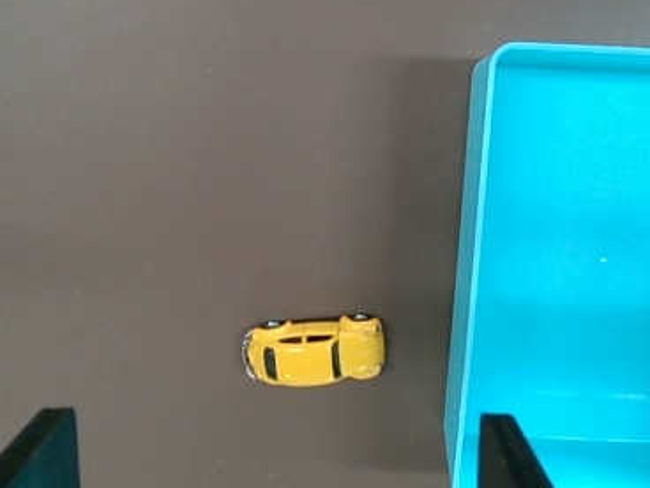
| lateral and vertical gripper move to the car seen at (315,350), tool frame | 0.1 inches right / 4.2 inches down |
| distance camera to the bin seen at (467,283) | 17.3 inches |
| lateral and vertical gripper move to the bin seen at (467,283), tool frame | 4.0 inches right / 1.5 inches down |
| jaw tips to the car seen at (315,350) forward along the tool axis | 13.1 inches |
